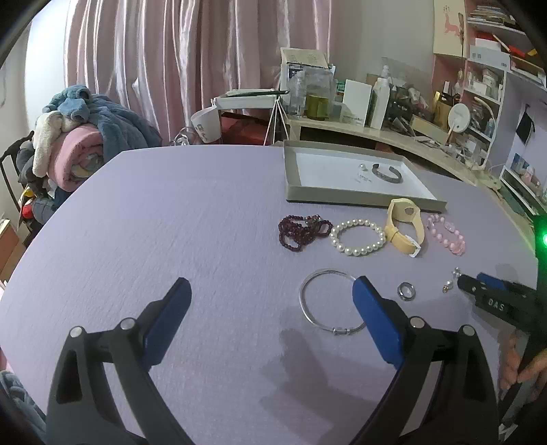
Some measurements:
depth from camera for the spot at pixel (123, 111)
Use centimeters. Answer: Around 76.7 cm
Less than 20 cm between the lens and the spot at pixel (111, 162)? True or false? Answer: False
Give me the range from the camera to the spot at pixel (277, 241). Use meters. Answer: Around 0.239 m
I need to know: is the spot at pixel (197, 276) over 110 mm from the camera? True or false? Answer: True
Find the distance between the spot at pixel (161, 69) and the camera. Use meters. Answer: Around 0.743 m
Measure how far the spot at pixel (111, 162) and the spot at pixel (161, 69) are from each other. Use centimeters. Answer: Around 72.0 cm
